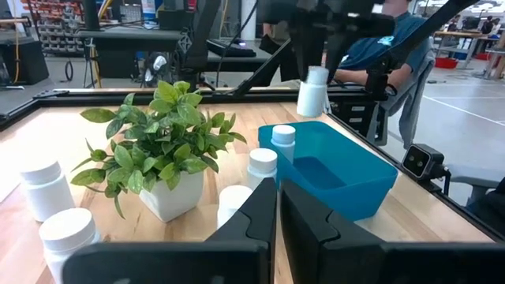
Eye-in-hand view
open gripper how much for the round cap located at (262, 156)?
I'd estimate 1.3 inches.
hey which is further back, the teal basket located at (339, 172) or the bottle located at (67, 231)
The more distant is the teal basket.
